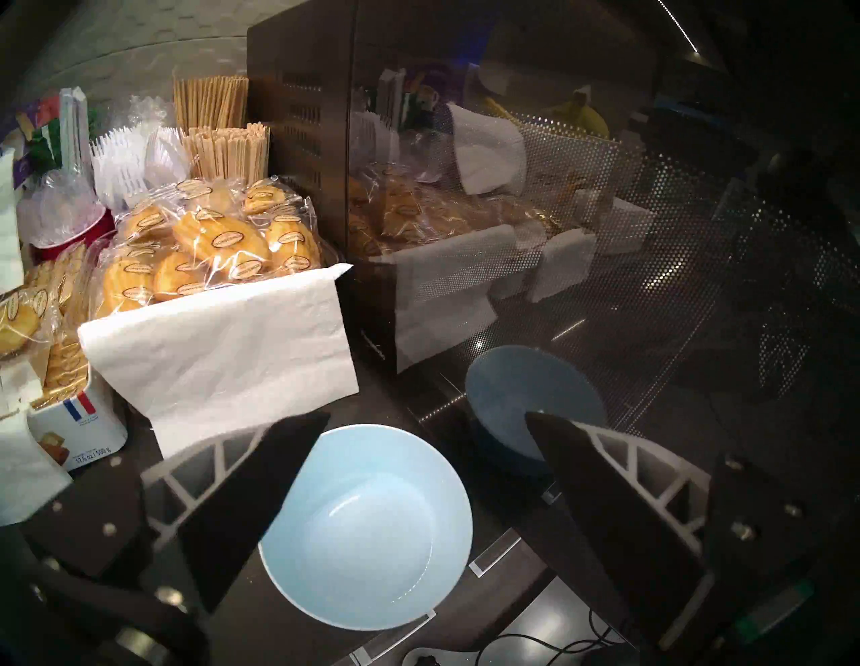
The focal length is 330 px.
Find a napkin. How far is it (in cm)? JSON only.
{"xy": [224, 343], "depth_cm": 20.9}
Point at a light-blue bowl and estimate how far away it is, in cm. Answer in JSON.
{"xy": [372, 525], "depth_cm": 20.9}
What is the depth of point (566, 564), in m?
0.19
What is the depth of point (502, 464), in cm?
24.1
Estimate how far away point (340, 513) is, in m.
0.21
